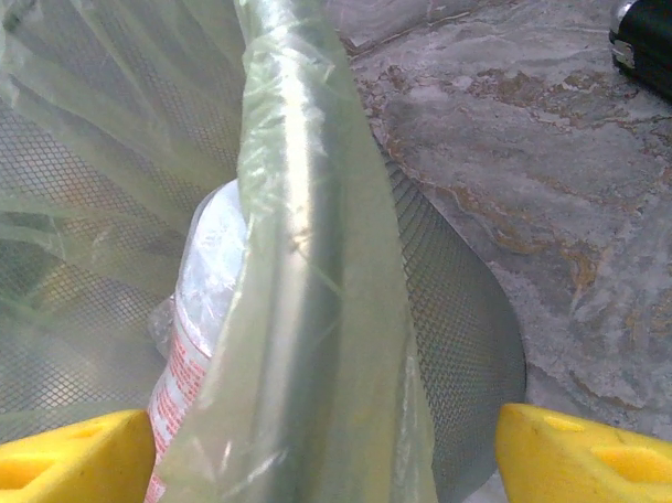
**Looking at this image, which object is farther from the gripper's fingertips: the black box at (641, 22) or the bin at (170, 93)?**
the black box

**Where is the bottle at (212, 259) vertically in the frame compared to the bin at (170, 93), up or down?**
down

**Which direction, right or left, gets the bottle at (212, 259) over to the black box at (641, 22)?**
right

**Which is it for the black box at (641, 22) to reach the bottle at (212, 259): farther from the camera, or closer to it?**
closer

